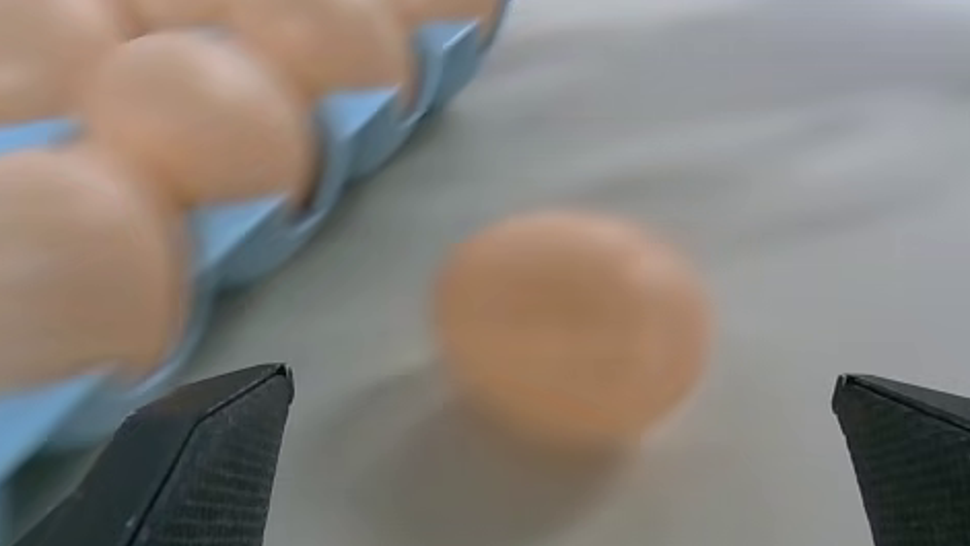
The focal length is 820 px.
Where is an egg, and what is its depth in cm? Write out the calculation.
Location: (569, 326)
Edge pixels: (435, 330), (709, 330)
Apparent size = 709 - 435 = 274 px
True size: about 4.9 cm
Depth = focal length * true size / apparent size = 820 * 4.9 / 274 = 14.7 cm
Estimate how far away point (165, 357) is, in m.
0.153
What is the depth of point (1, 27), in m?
0.165
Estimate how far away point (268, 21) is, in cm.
19.1
